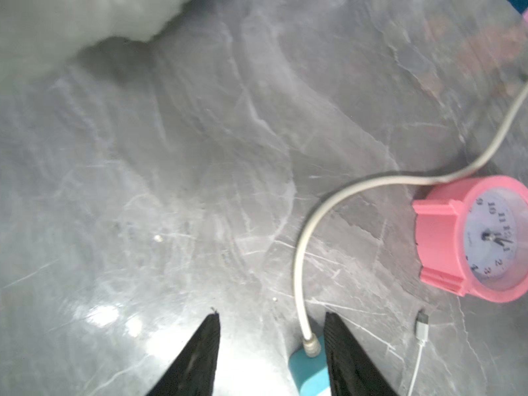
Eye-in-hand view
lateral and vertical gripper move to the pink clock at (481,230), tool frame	Right: 18.1 centimeters; down: 2.2 centimeters
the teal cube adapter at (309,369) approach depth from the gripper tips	3.5 centimeters
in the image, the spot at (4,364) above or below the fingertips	Below
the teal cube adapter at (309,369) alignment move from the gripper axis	Right: 2.6 centimeters; down: 9.9 centimeters
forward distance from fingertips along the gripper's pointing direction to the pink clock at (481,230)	9.9 centimeters
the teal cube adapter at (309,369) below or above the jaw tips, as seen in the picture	Below
